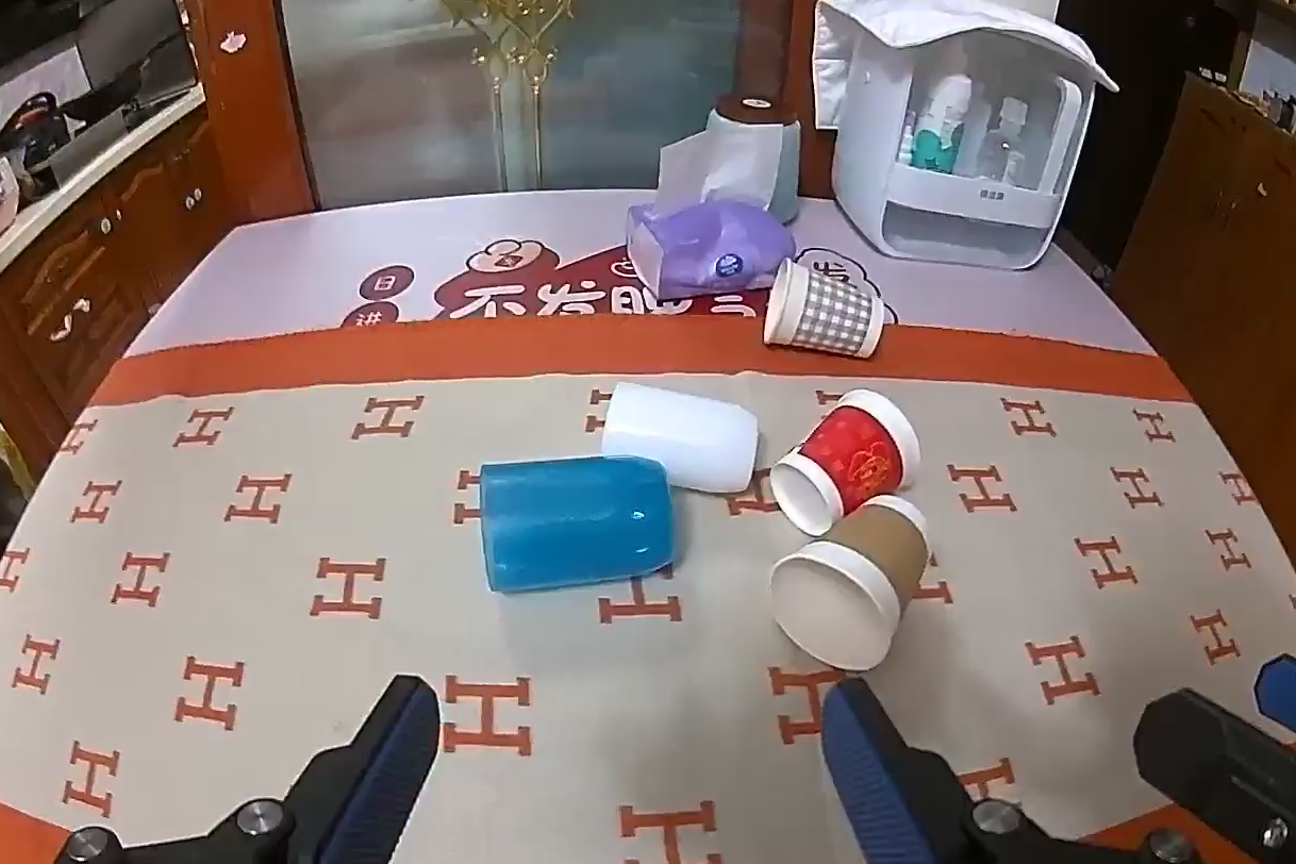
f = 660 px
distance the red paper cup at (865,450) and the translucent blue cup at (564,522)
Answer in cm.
18.8cm.
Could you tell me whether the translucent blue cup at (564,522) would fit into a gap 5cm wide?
No.
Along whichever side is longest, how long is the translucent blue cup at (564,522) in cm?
10.7cm.
